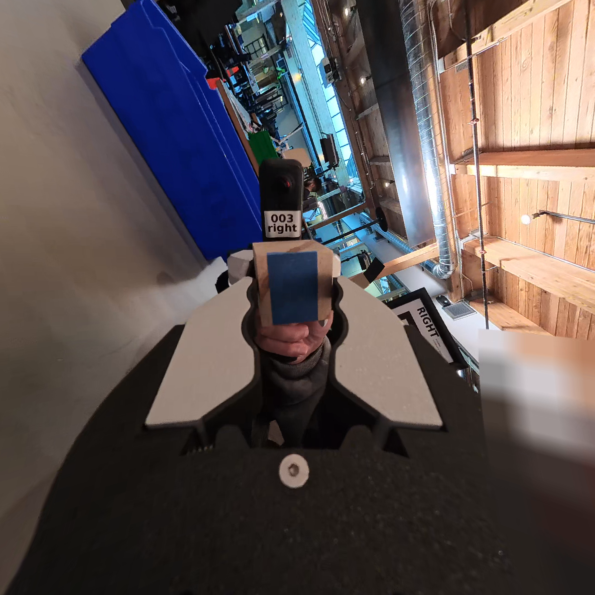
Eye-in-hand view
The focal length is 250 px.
Depth comparison of point (x=364, y=293) and point (x=571, y=93): the farther is point (x=571, y=93).
Depth comparison of point (x=463, y=109) and point (x=98, y=428): the farther is point (x=463, y=109).
Depth comparison of point (x=173, y=314) and point (x=323, y=347): the farther is point (x=323, y=347).
